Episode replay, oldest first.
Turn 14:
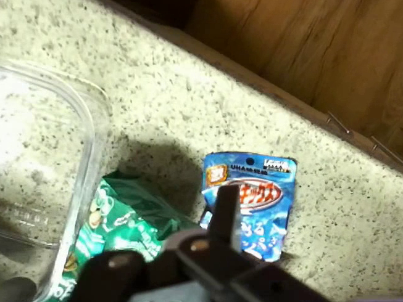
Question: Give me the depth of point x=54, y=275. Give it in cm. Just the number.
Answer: 37.7

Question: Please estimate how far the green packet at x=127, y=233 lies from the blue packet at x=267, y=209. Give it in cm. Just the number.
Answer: 11.7

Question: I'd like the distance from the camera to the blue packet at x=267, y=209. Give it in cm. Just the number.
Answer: 39.4

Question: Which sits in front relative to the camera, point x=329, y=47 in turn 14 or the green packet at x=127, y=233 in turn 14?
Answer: green packet at x=127, y=233 in turn 14

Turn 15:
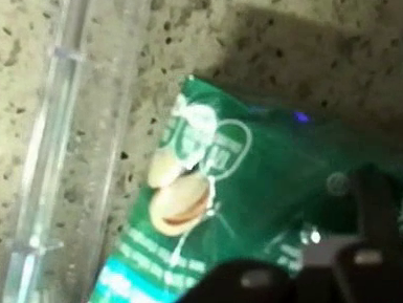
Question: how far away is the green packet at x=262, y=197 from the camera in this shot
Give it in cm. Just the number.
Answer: 17.4

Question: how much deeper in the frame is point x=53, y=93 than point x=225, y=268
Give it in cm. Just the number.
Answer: 12.6

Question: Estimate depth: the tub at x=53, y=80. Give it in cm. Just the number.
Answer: 25.0

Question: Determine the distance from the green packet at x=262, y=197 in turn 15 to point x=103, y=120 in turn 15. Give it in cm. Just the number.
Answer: 8.7

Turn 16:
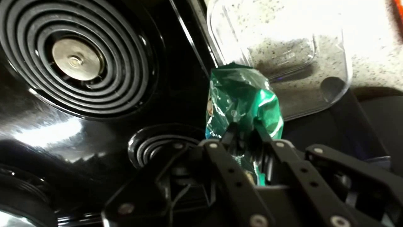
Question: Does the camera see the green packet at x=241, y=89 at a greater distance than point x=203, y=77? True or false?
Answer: False.

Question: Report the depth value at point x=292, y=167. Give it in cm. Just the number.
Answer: 10.2

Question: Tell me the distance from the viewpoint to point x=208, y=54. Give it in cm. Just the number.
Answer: 28.8

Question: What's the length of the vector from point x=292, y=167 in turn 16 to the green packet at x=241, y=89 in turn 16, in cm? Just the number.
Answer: 7.3

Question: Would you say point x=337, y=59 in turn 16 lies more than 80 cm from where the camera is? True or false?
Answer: False.

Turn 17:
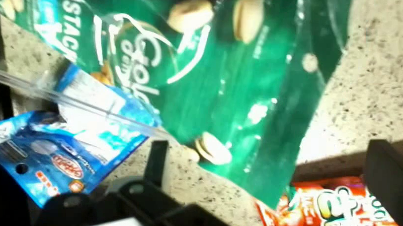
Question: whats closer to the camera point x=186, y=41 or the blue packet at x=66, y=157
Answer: point x=186, y=41

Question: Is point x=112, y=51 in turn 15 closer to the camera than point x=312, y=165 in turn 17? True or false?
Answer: True.

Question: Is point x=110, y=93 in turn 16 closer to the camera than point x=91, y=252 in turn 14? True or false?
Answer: True.

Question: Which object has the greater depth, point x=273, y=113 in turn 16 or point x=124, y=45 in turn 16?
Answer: point x=124, y=45 in turn 16

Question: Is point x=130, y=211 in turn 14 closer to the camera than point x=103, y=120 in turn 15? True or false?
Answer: False.

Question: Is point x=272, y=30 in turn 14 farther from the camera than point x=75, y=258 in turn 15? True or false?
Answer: True.

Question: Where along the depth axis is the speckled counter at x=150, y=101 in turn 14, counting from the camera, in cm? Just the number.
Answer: 41.3

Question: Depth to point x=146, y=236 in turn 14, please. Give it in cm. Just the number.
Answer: 36.0

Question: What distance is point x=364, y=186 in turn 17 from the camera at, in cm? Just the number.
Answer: 27.4

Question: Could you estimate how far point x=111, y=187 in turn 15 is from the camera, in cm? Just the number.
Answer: 24.5

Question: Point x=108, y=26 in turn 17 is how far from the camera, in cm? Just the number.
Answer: 16.8

